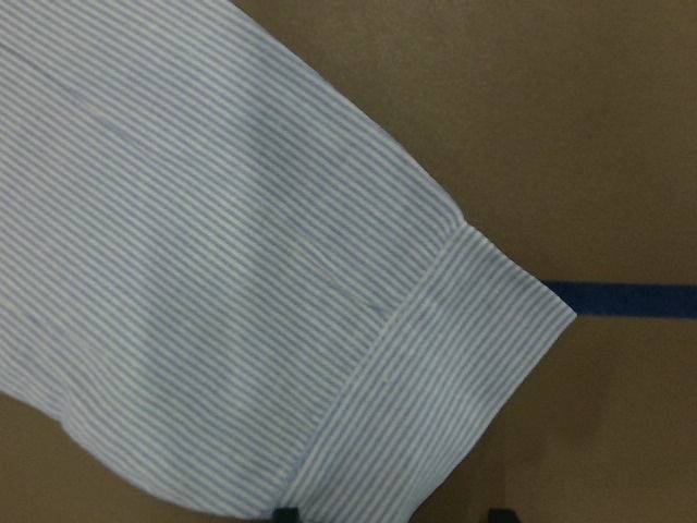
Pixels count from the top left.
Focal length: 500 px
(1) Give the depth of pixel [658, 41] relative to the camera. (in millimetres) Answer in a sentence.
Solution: Looking through the camera, pixel [658, 41] is about 148mm away.
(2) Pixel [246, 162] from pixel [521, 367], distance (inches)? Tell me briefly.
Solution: Straight-line distance, pixel [246, 162] to pixel [521, 367]: 4.1in.
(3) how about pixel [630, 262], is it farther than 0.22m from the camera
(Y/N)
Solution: N
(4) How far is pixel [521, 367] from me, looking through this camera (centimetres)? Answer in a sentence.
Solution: Pixel [521, 367] sits 15.2cm from the camera.
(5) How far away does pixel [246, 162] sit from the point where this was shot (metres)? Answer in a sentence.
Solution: The range from the camera to pixel [246, 162] is 0.154m.
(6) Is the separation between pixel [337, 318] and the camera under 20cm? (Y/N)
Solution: Y
